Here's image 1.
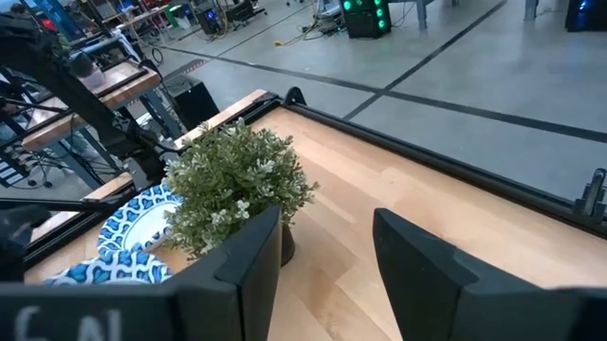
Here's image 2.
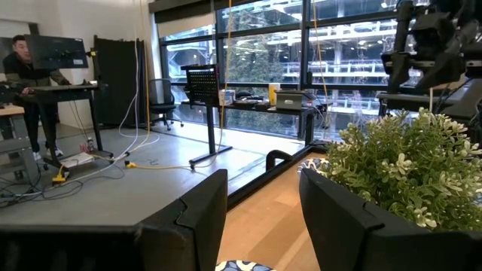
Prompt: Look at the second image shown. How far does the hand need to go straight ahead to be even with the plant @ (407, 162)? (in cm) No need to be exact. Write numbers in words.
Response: Eleven centimetres.

